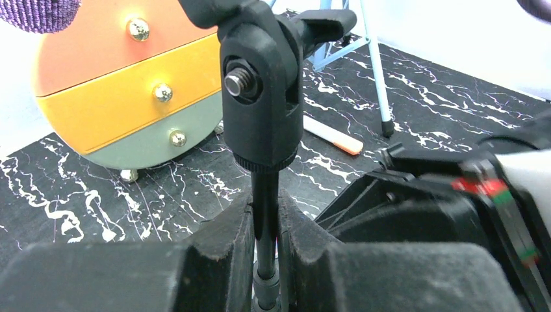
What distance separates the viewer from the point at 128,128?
0.334 m

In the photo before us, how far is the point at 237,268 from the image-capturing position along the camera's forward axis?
0.217ft

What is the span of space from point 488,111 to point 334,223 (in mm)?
511

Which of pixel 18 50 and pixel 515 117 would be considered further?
pixel 515 117

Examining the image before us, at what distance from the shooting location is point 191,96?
1.205 ft

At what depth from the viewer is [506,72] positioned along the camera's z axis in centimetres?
57.8

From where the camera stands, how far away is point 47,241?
353 mm

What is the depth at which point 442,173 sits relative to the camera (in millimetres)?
131

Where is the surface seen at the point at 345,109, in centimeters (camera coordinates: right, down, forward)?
(13.8, -9.0, 51.3)

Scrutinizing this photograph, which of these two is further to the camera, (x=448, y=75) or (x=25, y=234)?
(x=448, y=75)

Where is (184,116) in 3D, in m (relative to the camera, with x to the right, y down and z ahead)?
(-0.116, -0.057, 0.379)

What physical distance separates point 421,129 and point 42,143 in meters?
0.641

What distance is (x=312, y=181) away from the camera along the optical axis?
1.345ft

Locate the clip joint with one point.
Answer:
(259, 84)

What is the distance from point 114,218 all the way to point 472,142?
558mm

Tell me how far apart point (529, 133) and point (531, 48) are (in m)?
0.579

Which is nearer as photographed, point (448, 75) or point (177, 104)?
point (177, 104)

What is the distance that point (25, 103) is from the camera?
45.4 centimetres
